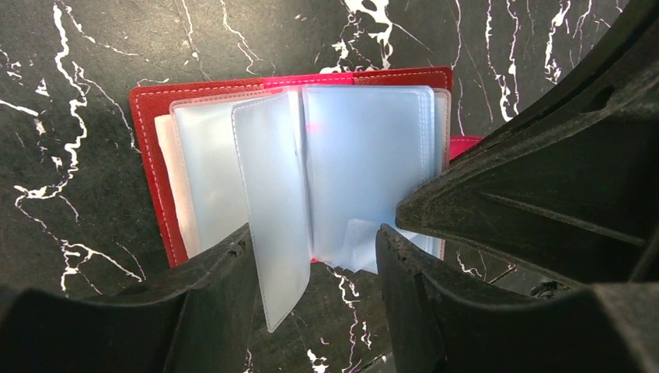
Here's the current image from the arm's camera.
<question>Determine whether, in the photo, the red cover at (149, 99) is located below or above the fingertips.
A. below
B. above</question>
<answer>B.</answer>
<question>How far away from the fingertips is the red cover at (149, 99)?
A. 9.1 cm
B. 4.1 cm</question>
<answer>A.</answer>
